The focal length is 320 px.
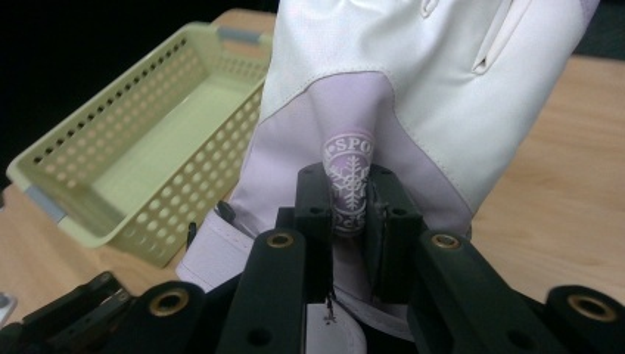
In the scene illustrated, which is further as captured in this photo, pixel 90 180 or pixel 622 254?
pixel 90 180

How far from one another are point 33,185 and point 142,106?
0.562 ft

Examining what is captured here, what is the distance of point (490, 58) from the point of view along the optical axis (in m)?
0.100

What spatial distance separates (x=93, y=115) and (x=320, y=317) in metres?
0.436

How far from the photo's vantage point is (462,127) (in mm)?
104

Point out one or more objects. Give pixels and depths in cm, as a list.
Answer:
- white glove (411, 81): 9.4 cm

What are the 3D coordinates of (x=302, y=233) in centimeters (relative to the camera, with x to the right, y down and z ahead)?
(-0.2, 1.3, 7.4)

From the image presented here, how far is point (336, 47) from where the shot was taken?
0.304 feet

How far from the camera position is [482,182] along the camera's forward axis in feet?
0.358

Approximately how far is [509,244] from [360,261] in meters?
0.231

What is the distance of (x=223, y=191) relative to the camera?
357 millimetres

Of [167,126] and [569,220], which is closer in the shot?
[569,220]

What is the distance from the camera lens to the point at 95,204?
0.399 metres

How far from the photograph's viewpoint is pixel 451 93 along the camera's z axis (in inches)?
4.01

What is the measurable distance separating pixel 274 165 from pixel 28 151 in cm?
39.3

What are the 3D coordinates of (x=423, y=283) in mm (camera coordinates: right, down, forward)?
(25, 24, 72)

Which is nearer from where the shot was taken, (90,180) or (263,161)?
(263,161)

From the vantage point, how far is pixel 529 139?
1.057 ft
